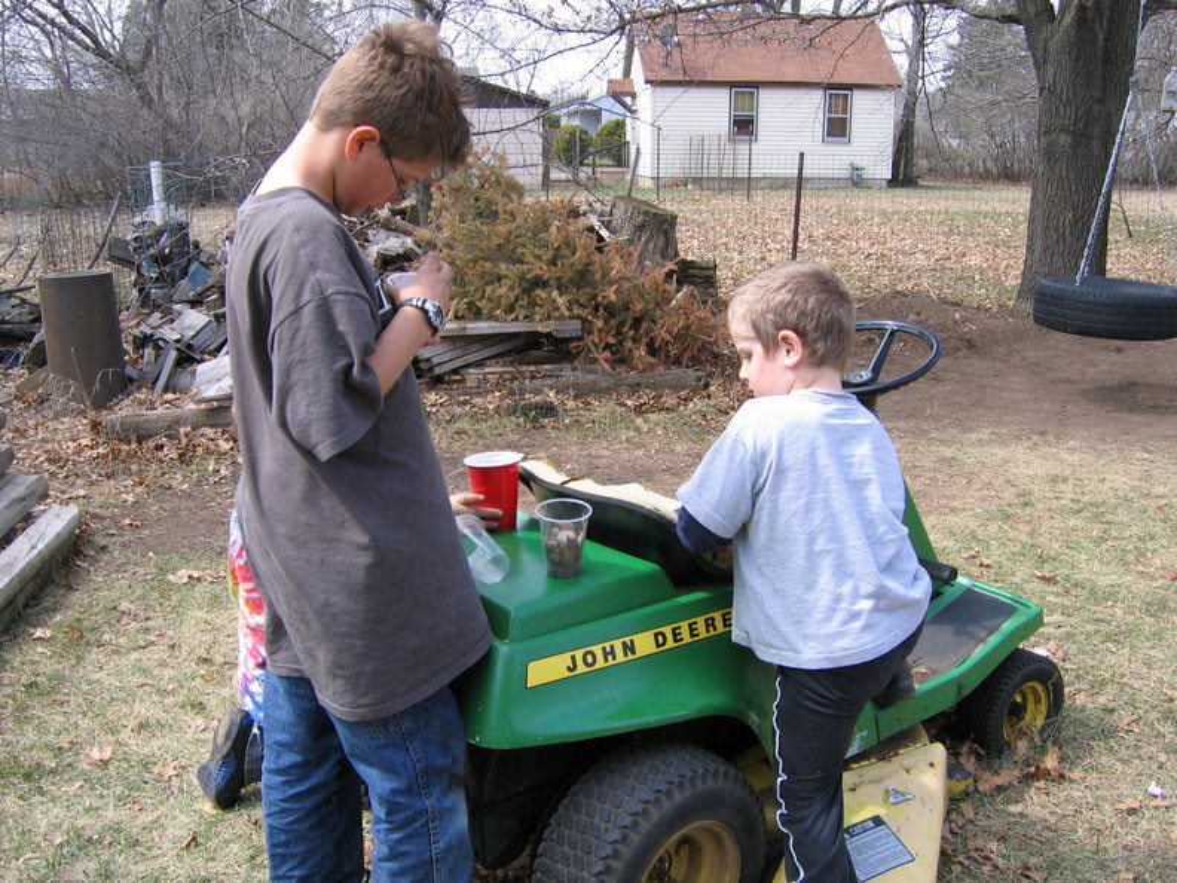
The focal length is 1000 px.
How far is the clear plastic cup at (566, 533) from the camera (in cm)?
213.5
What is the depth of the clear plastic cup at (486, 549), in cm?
222.1
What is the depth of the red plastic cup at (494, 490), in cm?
235.8
